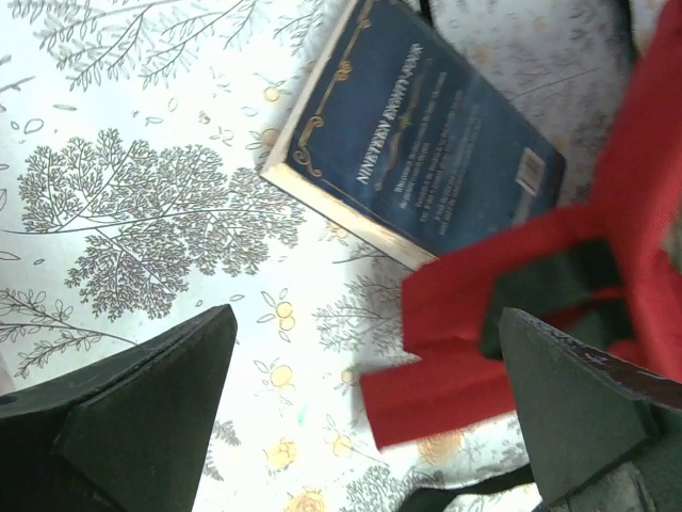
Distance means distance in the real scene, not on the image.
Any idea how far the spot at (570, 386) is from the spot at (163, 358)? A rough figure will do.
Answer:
about 9cm
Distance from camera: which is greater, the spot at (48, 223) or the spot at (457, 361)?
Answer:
the spot at (457, 361)
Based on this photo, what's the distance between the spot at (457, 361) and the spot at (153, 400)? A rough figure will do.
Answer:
about 20cm
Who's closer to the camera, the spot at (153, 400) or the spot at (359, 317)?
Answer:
the spot at (153, 400)
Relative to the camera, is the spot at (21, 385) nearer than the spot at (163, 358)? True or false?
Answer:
false
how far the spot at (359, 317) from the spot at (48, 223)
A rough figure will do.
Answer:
about 17cm
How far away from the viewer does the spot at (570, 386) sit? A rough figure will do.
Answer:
about 9cm
